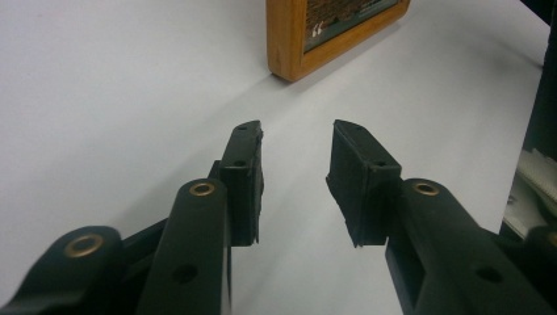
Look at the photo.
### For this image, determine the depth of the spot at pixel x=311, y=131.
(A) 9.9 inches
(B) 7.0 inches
(B)

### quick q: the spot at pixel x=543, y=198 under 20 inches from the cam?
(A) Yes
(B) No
(A)

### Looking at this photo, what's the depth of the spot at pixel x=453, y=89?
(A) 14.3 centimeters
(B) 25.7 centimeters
(B)

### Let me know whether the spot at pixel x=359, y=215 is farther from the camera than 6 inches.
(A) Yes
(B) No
(B)

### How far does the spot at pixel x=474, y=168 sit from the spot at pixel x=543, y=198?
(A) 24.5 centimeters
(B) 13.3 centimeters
(B)

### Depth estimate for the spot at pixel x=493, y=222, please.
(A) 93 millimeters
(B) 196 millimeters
(B)

